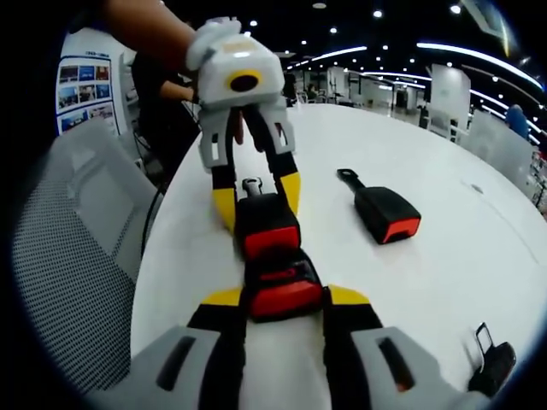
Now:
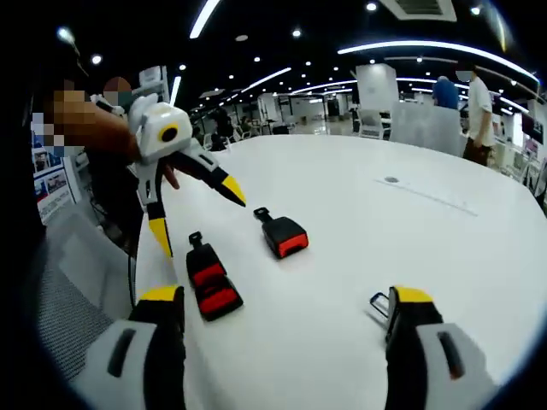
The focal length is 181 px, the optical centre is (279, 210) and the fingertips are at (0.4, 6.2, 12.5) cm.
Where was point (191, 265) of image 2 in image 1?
[246, 220]
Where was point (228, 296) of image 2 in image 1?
[306, 294]
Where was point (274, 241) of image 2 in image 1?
[384, 219]
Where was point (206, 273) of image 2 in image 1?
[268, 239]
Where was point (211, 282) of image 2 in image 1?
[276, 257]
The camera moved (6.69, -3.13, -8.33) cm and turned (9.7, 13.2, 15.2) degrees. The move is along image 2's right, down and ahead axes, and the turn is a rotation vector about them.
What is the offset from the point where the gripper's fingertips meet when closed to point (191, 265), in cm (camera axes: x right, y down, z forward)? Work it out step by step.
Same point in image 1: (246, 220)
Lens distortion: too large to triangulate
Depth ~ 21.8 cm
Right of the camera ~ -12.0 cm
Down from the camera ~ 7.5 cm
From the fingertips = (right, down, depth) - fingertips = (-12.0, 7.5, 21.8) - (0.4, 6.2, 12.5) = (-12.4, 1.3, 9.3) cm
Between the fingers? no
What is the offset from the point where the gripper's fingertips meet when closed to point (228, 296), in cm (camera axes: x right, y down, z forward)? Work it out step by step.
Same point in image 1: (306, 294)
Lens distortion: too large to triangulate
Depth ~ 17.8 cm
Right of the camera ~ -5.7 cm
Down from the camera ~ 9.6 cm
From the fingertips = (right, down, depth) - fingertips = (-5.7, 9.6, 17.8) - (0.4, 6.2, 12.5) = (-6.1, 3.4, 5.3) cm
Between the fingers? no
